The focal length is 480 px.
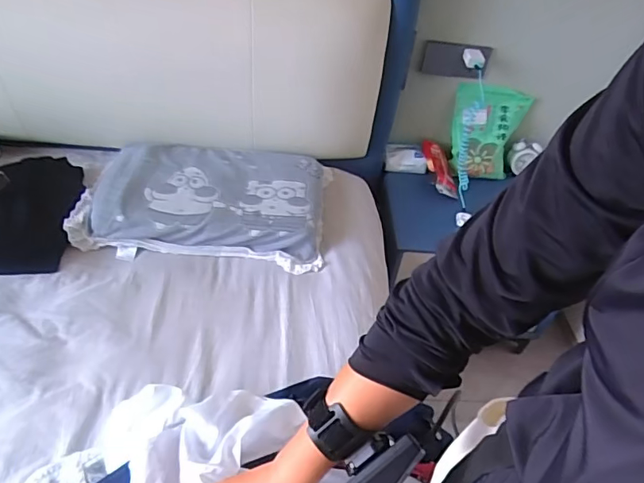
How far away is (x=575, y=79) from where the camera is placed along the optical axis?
1.332 meters

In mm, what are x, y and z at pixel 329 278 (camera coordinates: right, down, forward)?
(16, 81, 1062)

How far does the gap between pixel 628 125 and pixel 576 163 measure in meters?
0.033

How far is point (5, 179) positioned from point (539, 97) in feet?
4.461

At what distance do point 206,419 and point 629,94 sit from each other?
62.7 cm

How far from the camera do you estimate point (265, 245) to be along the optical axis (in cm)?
108.5

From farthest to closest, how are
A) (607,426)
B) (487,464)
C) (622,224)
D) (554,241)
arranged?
1. (487,464)
2. (554,241)
3. (622,224)
4. (607,426)

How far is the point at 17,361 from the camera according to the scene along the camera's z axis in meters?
0.861

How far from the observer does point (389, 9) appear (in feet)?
3.819

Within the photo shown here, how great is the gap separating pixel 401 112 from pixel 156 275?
813 mm

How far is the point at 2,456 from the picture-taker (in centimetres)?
74.5

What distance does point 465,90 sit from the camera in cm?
139.0

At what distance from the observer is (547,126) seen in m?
1.417

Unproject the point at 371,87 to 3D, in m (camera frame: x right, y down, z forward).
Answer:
(0.144, -0.449, 1.414)

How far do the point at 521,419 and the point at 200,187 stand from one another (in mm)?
965

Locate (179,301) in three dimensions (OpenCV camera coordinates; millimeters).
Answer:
(-294, 124, 1002)

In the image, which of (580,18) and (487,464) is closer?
(487,464)

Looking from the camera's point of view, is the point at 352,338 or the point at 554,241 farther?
the point at 352,338

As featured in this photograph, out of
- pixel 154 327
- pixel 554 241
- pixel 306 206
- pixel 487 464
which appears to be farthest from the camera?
pixel 306 206

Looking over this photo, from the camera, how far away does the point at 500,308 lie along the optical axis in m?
0.324

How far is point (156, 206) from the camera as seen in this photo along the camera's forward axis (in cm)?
107.3

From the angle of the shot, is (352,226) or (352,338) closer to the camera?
(352,338)

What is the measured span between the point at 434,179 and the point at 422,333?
111.7 centimetres
